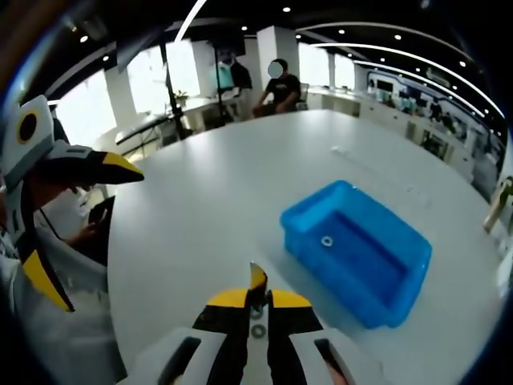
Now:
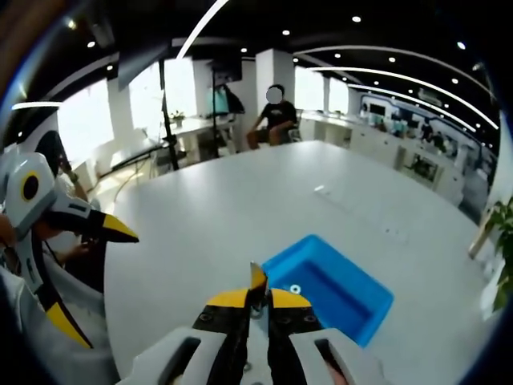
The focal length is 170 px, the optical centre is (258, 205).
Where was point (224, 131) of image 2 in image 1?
[231, 106]
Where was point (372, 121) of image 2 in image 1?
[380, 97]
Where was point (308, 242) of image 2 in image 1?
[336, 188]
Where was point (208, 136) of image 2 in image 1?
[214, 113]
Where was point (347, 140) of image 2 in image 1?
[356, 115]
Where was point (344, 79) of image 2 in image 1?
[349, 55]
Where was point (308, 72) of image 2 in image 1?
[311, 48]
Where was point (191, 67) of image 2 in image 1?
[191, 49]
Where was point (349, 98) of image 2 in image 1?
[355, 74]
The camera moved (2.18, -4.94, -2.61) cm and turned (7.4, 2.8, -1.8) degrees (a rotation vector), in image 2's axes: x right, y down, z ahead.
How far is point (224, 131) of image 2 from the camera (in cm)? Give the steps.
Match in image 1: (231, 106)
Lens distortion: too large to triangulate
Estimated depth ≈ 198.7 cm
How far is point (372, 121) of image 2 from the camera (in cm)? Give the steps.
Match in image 1: (380, 97)
Lens distortion: too large to triangulate
Estimated depth ≈ 327.3 cm
